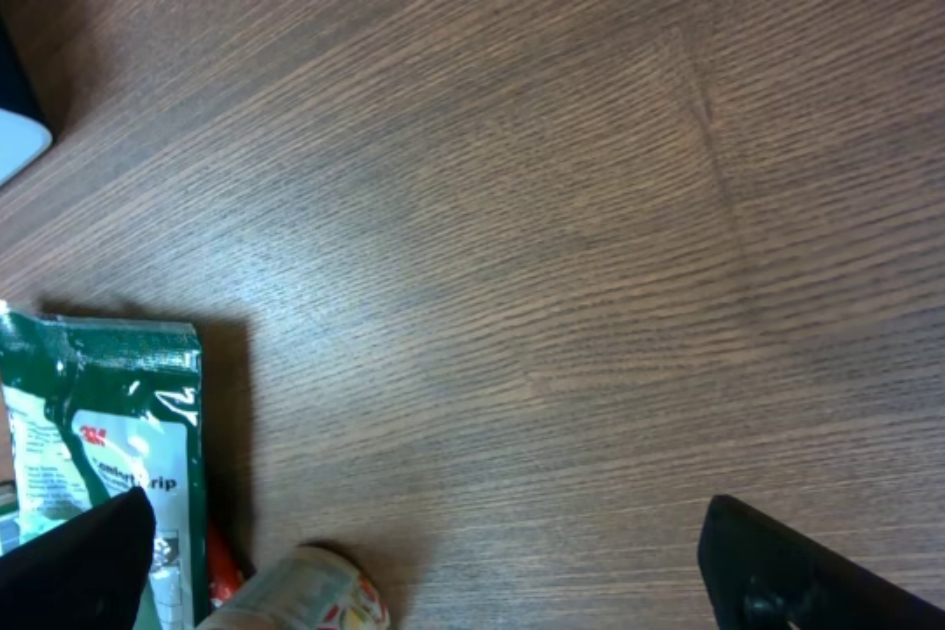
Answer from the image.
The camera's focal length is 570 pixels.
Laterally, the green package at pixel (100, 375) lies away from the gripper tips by 14.4 centimetres left.
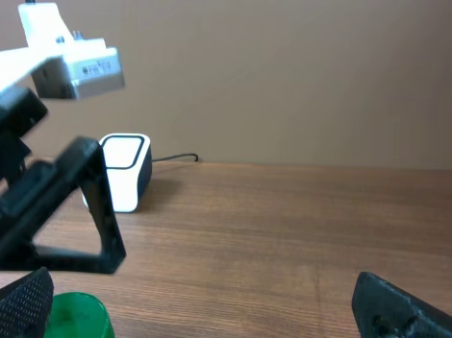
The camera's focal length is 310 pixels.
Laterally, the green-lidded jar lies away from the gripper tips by 8.3 centimetres left.
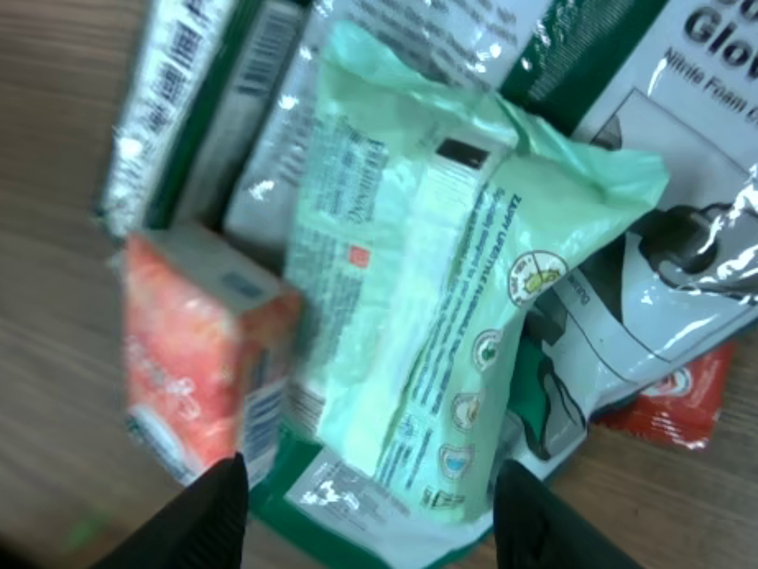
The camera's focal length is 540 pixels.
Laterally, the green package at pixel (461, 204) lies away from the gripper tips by 1.9 centimetres right.
